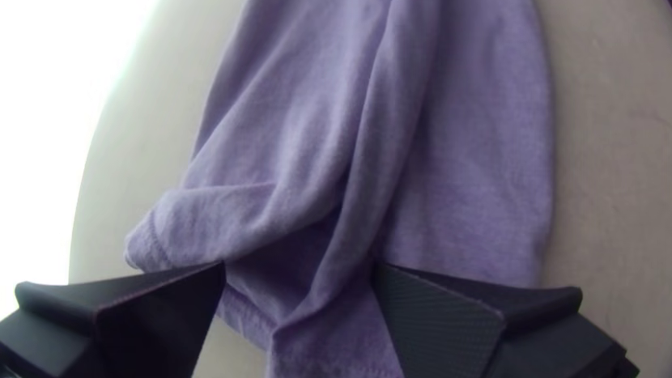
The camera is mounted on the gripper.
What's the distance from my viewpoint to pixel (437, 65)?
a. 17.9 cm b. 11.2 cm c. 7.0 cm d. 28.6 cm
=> b.
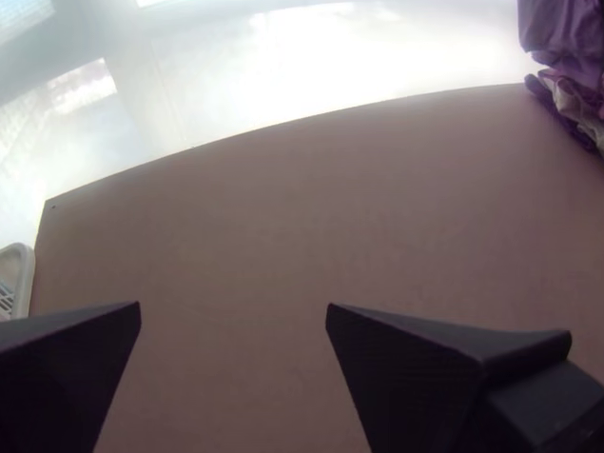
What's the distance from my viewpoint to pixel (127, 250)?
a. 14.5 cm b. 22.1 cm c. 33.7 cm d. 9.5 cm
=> c.
